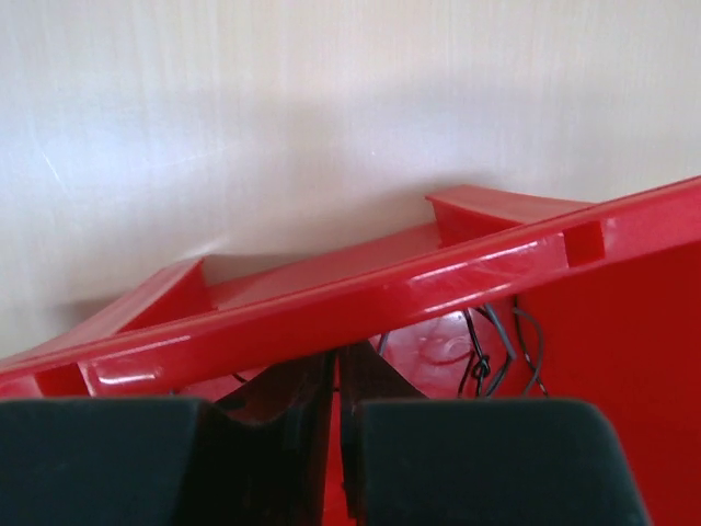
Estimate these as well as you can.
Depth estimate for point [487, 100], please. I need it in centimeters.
Maybe 14.5 cm.
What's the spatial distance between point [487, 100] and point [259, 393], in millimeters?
It's about 120 mm.
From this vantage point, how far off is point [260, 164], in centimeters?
It's 14.0 cm away.
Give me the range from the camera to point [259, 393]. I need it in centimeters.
The depth is 7.9 cm.
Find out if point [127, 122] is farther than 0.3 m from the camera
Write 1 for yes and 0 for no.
0
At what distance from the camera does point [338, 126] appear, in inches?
5.5 in.
